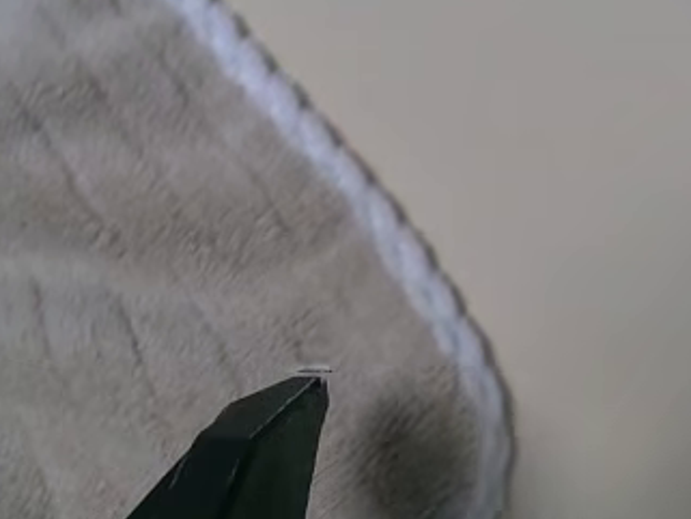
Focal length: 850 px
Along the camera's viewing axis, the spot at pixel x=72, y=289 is 18.3 centimetres out.
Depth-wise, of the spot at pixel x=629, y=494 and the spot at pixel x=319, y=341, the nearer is the spot at pixel x=629, y=494.
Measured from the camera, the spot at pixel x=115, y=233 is 18.3 centimetres away.
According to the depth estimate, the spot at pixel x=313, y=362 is 16.5 centimetres from the camera.
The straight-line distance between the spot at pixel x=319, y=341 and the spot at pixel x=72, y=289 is 5.5 centimetres.
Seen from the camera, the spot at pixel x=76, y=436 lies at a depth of 17.5 centimetres.
